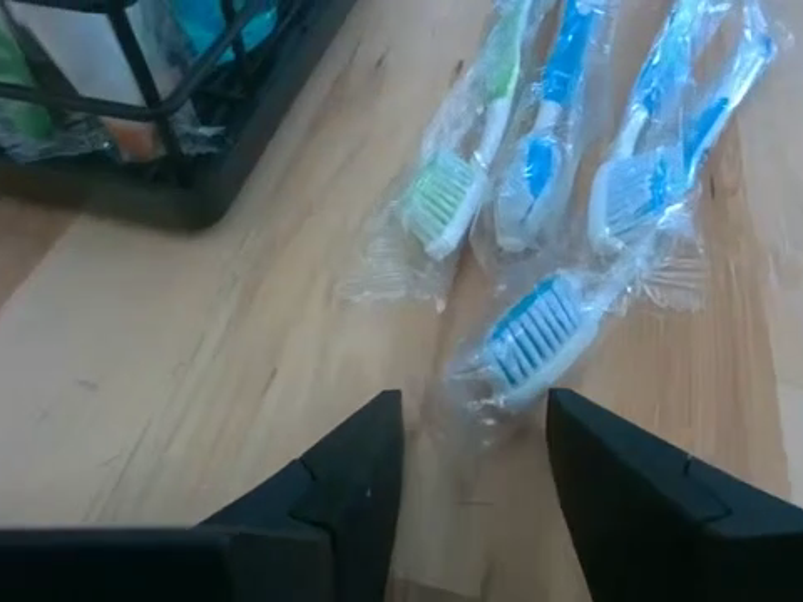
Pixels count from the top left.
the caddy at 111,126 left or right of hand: left
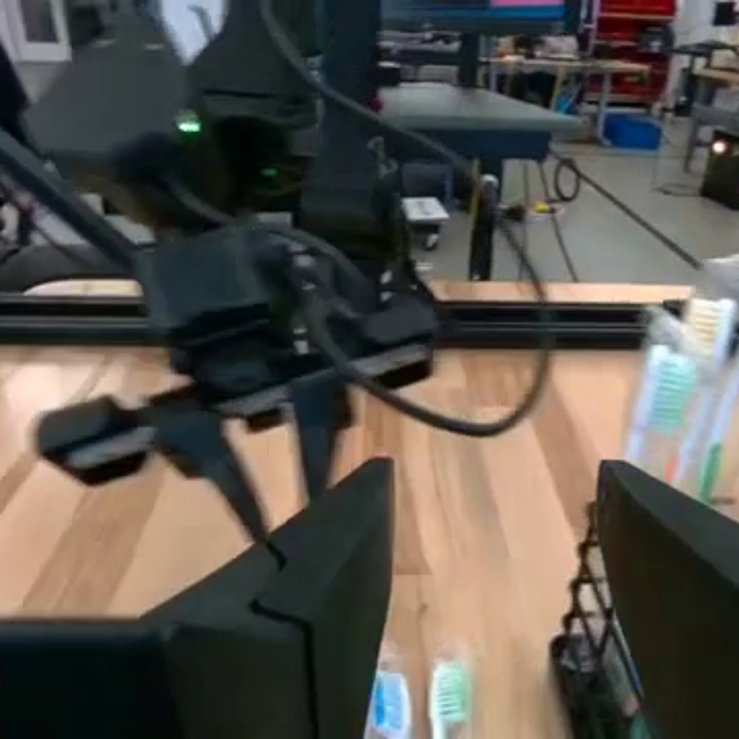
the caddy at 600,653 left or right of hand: right
